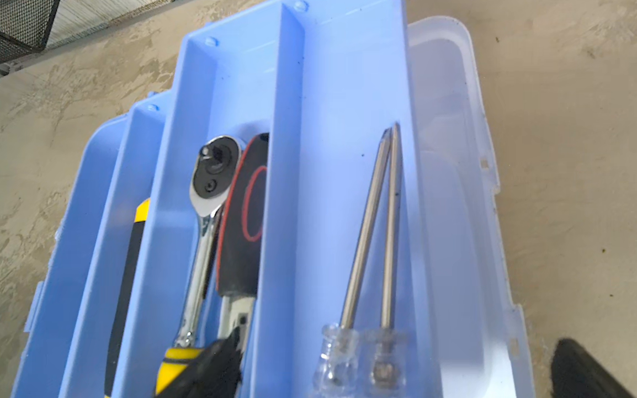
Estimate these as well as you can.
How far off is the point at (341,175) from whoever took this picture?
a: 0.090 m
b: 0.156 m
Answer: b: 0.156 m
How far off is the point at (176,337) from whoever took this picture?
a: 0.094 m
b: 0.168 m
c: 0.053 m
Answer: b: 0.168 m
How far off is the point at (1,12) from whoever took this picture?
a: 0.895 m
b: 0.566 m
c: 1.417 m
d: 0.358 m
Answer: b: 0.566 m
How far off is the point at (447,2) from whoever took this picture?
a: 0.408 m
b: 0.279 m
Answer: b: 0.279 m
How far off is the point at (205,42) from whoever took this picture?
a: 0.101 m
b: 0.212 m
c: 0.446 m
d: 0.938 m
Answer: b: 0.212 m
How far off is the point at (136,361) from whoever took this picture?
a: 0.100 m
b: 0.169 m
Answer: b: 0.169 m
